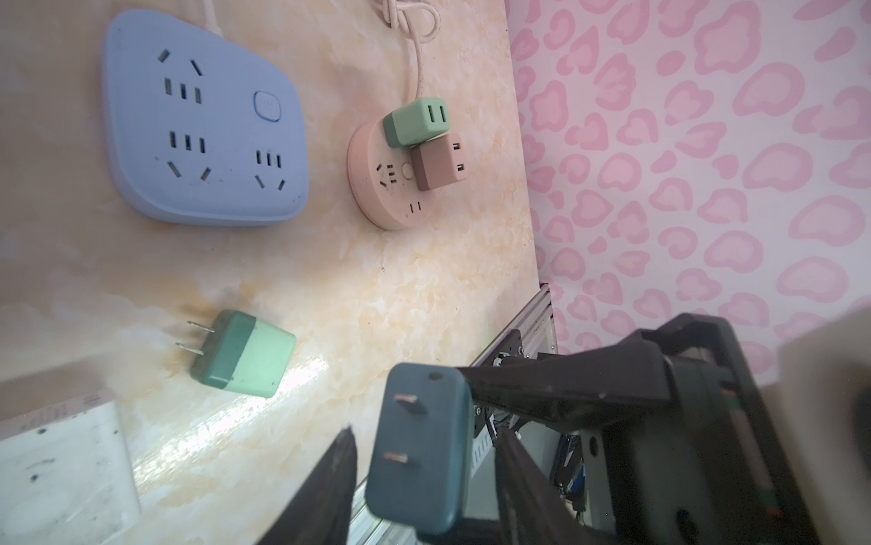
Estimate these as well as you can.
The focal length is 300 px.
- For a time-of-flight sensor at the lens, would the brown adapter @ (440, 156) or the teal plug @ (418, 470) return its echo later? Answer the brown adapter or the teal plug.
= the brown adapter
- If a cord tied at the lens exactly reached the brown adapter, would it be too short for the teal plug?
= no
